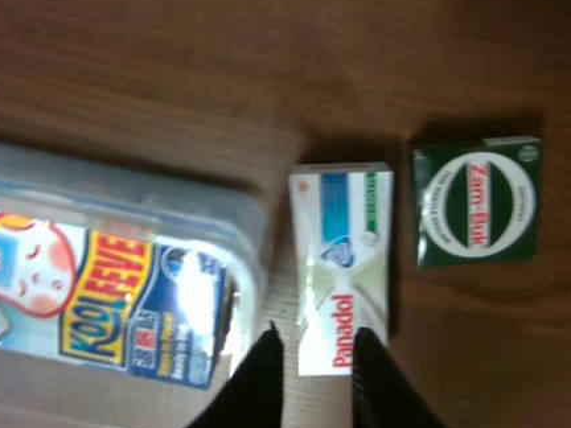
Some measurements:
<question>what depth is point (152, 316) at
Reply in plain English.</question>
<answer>Point (152, 316) sits about 25 cm away.</answer>
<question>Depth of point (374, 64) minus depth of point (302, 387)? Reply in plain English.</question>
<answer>My estimate is -7 cm.</answer>
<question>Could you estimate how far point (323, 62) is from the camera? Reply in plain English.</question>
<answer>Point (323, 62) sits about 22 cm away.</answer>
